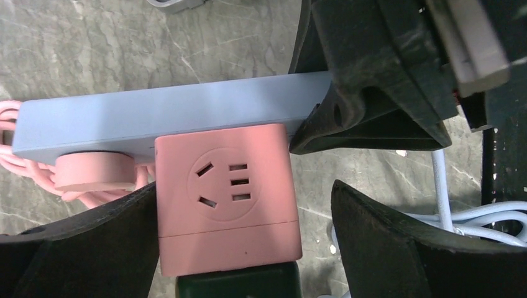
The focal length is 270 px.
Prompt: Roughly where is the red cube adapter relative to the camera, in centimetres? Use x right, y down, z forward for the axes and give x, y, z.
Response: -1.3, 3.1, 10.8

